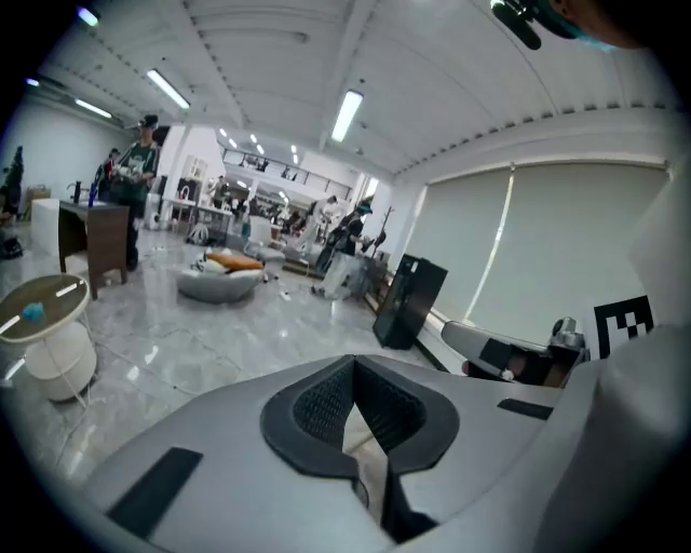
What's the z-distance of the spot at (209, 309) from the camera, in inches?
48.5

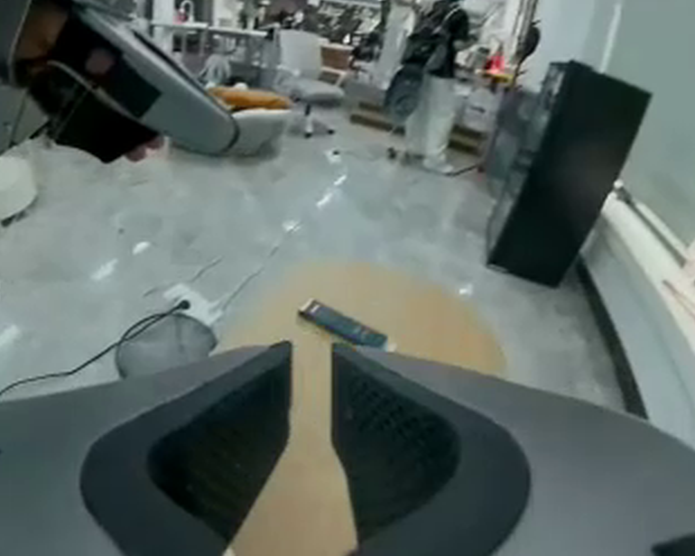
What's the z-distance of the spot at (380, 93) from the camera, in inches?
145.6

